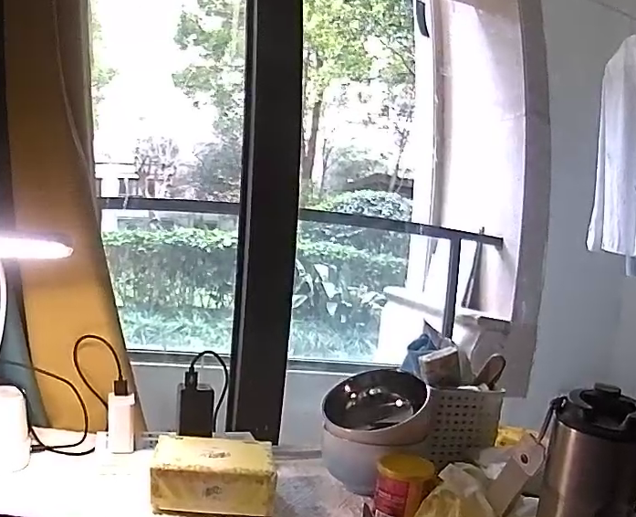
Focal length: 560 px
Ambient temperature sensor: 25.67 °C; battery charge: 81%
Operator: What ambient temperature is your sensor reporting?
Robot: My ambient temperature sensor reports 25.67 °C.
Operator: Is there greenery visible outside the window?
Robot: Yes, there are trees and hedges outside the window.
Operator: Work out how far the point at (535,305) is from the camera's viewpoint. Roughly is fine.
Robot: 239 centimeters
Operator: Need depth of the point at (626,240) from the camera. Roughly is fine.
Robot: 175 centimeters
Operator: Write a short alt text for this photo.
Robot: A cluttered surface with bowls, a basket and a yellow box in front of a window overlooking a garden.
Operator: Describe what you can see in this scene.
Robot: A cluttered surface sits in front of a dark-framed window that looks out on trees and hedges. On it are a yellow box, stacked bowls, a perforated basket, a metal container with a black lid, and some devices with black cables. A lit lamp and a mustard-coloured curtain are on the left, and a pale garment hangs on the right.
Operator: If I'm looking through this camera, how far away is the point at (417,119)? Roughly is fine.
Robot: 281 centimeters
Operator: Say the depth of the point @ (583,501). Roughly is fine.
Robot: 36 centimeters
